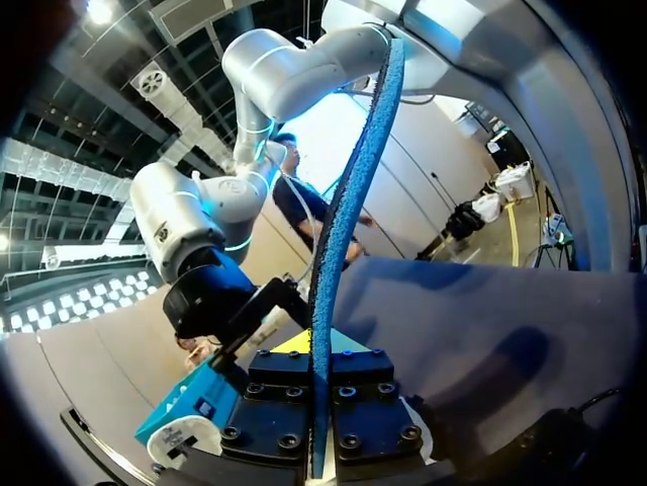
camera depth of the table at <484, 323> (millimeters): 185
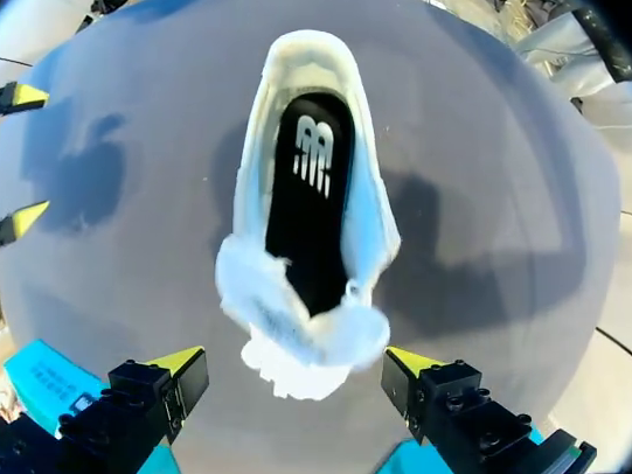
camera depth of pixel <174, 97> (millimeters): 200
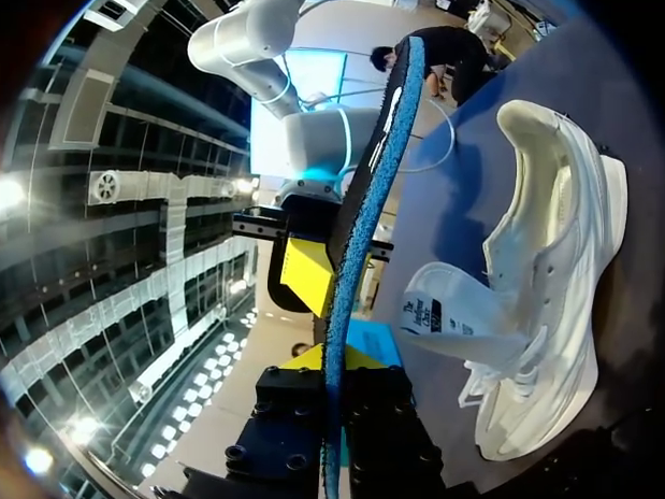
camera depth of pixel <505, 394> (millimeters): 98
